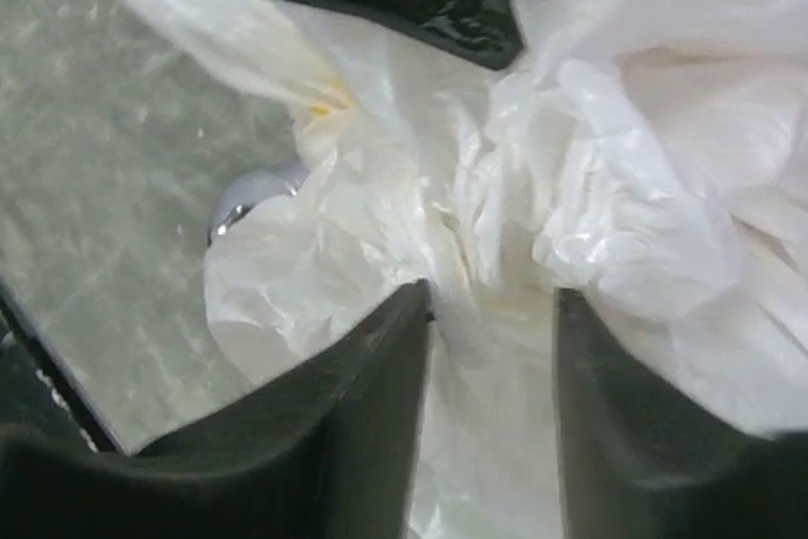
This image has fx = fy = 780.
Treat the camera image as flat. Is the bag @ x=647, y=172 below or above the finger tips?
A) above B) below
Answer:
A
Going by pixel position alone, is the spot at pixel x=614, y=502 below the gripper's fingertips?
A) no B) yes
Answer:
B
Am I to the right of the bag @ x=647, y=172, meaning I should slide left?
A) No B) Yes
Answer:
A
